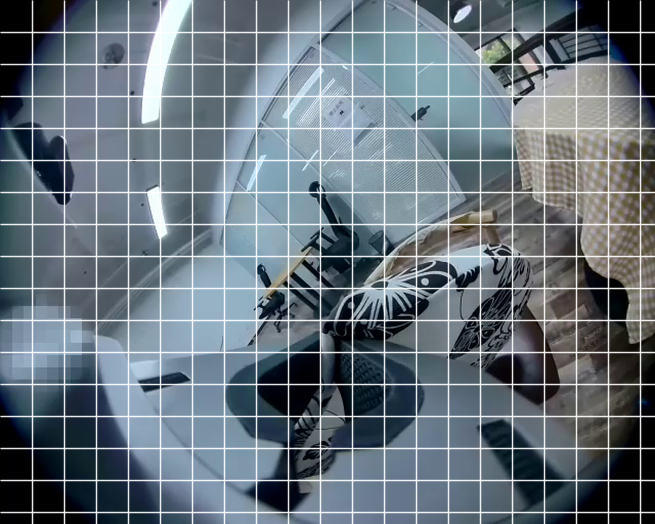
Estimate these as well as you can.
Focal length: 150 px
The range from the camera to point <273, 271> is 3.37 meters.
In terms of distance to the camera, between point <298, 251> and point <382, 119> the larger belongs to point <298, 251>.
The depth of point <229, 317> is 3.43 meters.
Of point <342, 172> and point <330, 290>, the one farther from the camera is point <330, 290>.
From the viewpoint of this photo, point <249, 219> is 2.69 meters away.
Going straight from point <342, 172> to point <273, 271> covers 2.54 meters.
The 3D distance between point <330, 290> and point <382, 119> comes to 2.30 meters.
